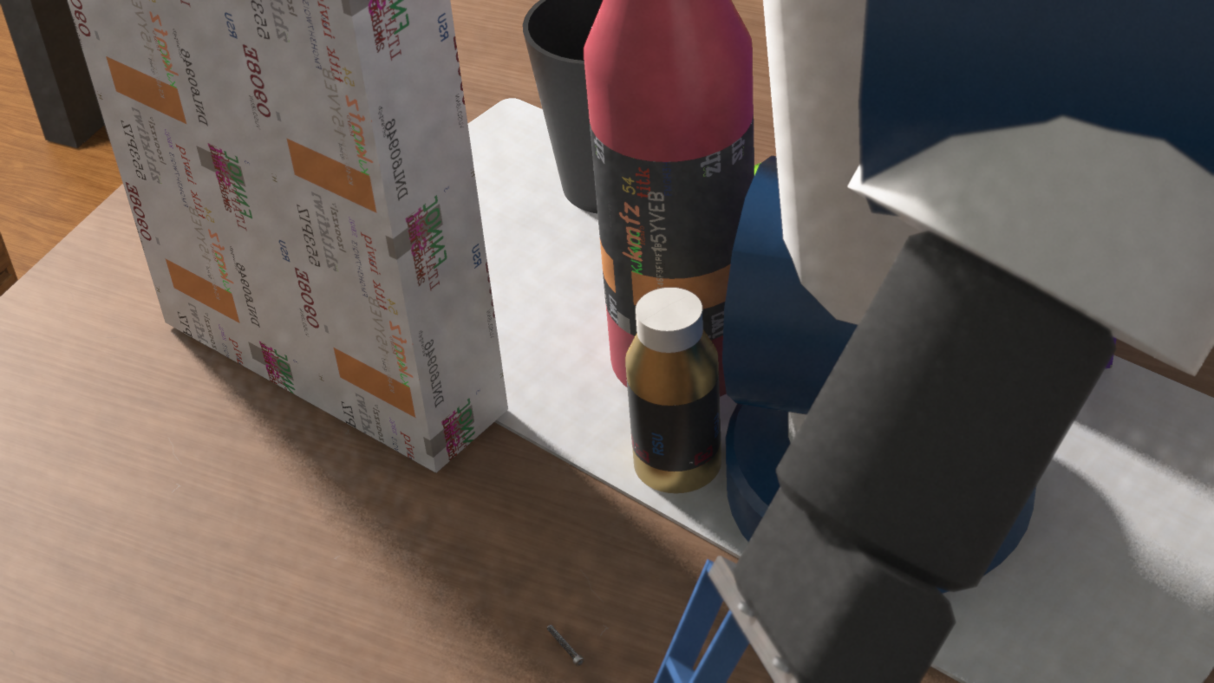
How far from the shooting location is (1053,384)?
372 millimetres

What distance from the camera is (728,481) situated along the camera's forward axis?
835mm

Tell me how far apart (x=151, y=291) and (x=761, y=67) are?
40.2cm

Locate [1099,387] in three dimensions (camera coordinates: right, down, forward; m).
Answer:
(0.245, 0.023, 0.895)

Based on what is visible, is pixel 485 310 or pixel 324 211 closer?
pixel 324 211

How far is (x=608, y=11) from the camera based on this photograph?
2.586 feet

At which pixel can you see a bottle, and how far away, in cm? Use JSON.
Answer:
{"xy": [673, 393], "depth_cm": 81.7}

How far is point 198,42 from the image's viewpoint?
0.794 metres

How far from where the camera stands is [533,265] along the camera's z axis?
99.7cm

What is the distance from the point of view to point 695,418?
0.830 meters

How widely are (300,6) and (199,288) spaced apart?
0.801 ft

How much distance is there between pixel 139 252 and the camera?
103.3 centimetres

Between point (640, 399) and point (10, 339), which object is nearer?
point (640, 399)

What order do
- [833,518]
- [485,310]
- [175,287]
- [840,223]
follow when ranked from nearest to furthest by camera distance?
[833,518]
[840,223]
[485,310]
[175,287]

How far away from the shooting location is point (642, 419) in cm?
83.5

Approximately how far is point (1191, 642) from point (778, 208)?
0.260 meters

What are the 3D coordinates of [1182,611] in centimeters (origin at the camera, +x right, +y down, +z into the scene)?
(25.1, 11.8, 78.7)

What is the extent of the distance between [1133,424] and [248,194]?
0.438 meters
